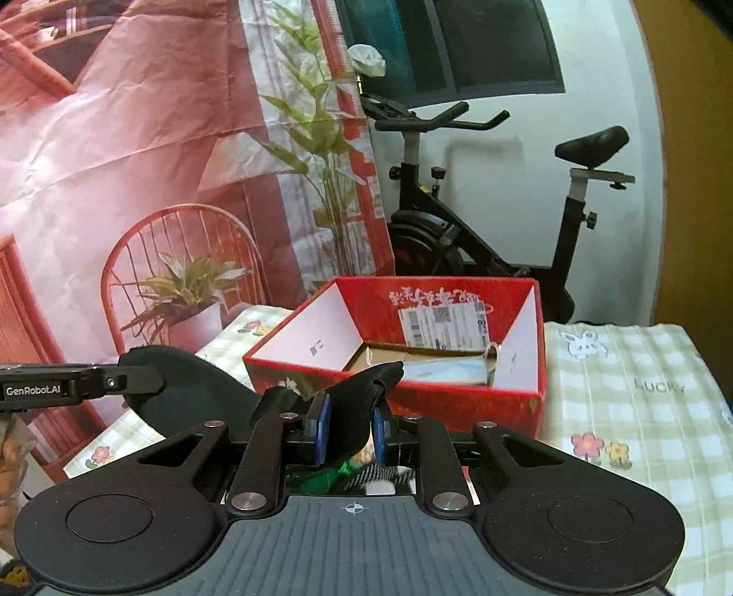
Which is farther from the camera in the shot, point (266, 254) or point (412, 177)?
point (412, 177)

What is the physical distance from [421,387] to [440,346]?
0.24 m

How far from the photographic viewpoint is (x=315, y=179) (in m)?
0.92

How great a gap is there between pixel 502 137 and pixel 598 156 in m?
0.52

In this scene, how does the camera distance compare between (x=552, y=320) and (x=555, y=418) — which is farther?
(x=552, y=320)

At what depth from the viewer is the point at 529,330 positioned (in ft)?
1.11

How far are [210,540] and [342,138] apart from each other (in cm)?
108.9

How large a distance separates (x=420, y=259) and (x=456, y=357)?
2.698ft

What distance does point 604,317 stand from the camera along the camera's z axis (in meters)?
1.09

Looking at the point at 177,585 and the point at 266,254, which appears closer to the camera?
the point at 177,585

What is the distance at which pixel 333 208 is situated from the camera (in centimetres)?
98.8

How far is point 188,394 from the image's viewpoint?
17.9 centimetres

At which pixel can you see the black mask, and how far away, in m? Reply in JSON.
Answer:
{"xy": [193, 390], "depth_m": 0.179}

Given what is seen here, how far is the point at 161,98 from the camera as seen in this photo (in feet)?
1.81

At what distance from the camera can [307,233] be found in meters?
0.94

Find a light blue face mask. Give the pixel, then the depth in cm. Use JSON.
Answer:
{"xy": [449, 369], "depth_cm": 45.4}

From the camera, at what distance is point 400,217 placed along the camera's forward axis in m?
1.22

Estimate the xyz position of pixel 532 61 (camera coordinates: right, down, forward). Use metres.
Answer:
(0.712, -1.015, 0.903)

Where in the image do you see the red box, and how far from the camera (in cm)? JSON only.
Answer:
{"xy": [458, 404], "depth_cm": 26.1}

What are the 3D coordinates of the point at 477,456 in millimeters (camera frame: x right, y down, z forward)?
(33, 36, 80)

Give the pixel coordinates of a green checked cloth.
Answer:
(642, 413)
